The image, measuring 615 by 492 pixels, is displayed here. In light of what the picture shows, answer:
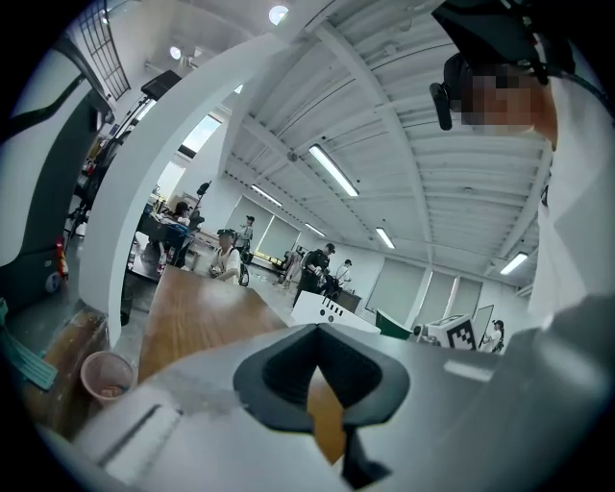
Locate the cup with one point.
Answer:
[105,377]

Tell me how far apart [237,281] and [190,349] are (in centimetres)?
160.3

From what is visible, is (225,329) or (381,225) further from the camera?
(381,225)

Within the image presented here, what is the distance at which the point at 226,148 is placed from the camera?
8.834ft

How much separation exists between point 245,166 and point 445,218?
5079mm

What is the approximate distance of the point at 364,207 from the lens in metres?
3.345

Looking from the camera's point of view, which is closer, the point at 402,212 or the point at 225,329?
the point at 225,329

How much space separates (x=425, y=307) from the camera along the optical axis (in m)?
3.489

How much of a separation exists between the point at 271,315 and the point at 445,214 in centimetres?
321.0

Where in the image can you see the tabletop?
(197, 313)

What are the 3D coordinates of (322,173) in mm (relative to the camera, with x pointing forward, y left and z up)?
(2825, -216, 1591)

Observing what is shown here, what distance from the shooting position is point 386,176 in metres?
2.126

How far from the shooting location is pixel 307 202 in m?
4.451

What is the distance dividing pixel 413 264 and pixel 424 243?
4.042 ft

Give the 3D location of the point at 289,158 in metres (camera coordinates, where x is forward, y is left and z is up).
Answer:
(2.147, 0.368, 1.508)

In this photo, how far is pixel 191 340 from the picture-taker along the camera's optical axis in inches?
11.88

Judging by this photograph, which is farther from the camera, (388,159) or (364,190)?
(364,190)

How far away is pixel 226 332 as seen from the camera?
17.04 inches

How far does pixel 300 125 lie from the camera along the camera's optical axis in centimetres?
184.8
